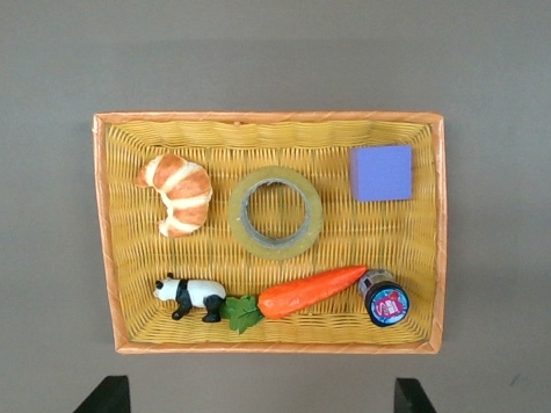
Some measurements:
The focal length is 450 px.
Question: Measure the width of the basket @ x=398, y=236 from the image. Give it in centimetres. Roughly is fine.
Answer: 28 cm

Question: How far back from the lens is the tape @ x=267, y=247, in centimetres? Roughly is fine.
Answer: 54 cm

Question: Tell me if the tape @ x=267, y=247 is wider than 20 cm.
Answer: no

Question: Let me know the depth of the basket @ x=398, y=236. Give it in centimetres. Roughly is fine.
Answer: 58 cm

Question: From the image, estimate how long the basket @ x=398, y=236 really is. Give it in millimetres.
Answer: 399 mm

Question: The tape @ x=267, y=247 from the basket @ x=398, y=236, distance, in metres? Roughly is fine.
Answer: 0.17 m

